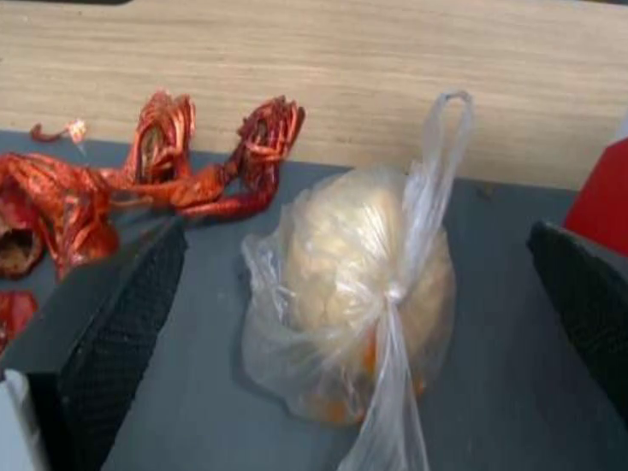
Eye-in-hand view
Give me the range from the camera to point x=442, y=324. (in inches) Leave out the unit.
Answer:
7.2
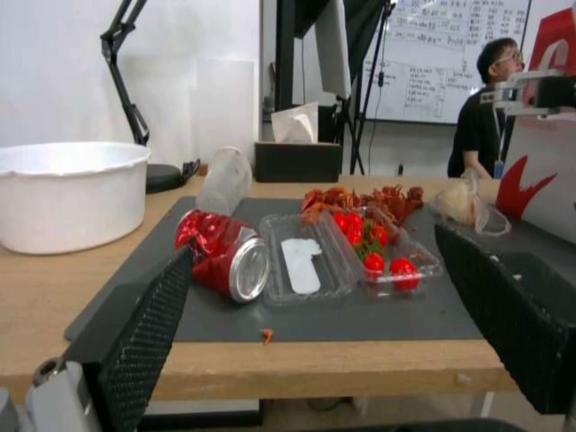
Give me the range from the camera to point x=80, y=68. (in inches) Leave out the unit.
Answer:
31.3
